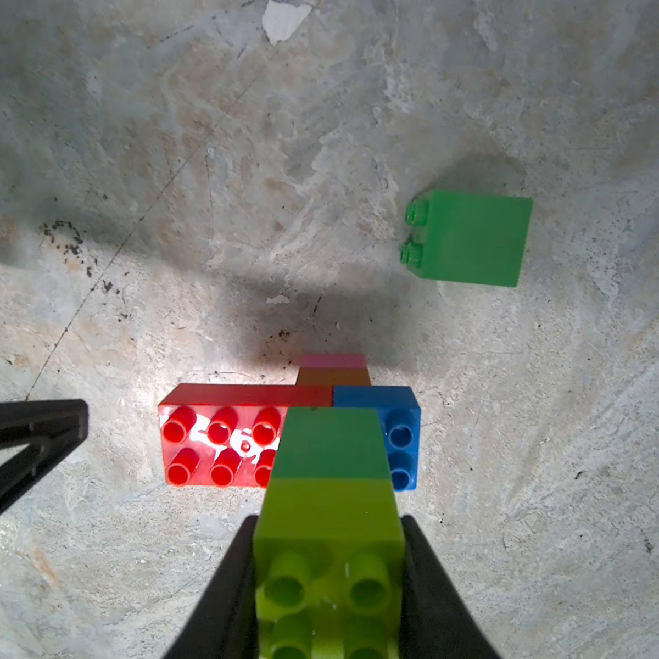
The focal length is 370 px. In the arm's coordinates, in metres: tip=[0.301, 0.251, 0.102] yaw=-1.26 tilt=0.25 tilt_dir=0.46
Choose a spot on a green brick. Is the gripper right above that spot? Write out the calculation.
Green brick: at (467, 241)
Going straight down, the gripper lands at: (323, 537)
Gap right in the image ≈ 0.052 m
Gap up in the image ≈ 0.068 m
Image right, in the arm's axes = (cos(yaw), sin(yaw)) = (cos(-1.26), sin(-1.26)) = (0.306, -0.952)
Image up, in the arm's axes = (-sin(yaw), cos(yaw)) = (0.952, 0.306)
Move = gap right × image right + gap up × image up = 0.052 × (0.306, -0.952) + 0.068 × (0.952, 0.306) = (0.081, -0.029) m
Goal = tip + move = (0.301, 0.251) + (0.081, -0.029) = (0.382, 0.222) m
Distance to move = √(0.081² + (-0.029)²) = 0.086 m
Lined up (within 0.02 m)? 0.086 ≥ 0.02, so no
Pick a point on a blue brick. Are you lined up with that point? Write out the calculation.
Blue brick: at (394, 401)
Going straight down, the gripper lands at: (323, 537)
Gap right in the image ≈ 0.024 m
Gap up in the image ≈ 0.015 m
Image right, in the arm's axes = (cos(yaw), sin(yaw)) = (cos(-1.26), sin(-1.26)) = (0.306, -0.952)
Image up, in the arm's axes = (-sin(yaw), cos(yaw)) = (0.952, 0.306)
Move = gap right × image right + gap up × image up = 0.024 × (0.306, -0.952) + 0.015 × (0.952, 0.306) = (0.022, -0.018) m
Goal = tip + move = (0.301, 0.251) + (0.022, -0.018) = (0.323, 0.233) m
Distance to move = √(0.022² + (-0.018)²) = 0.028 m
Lined up (within 0.02 m)? 0.028 ≥ 0.02, so no
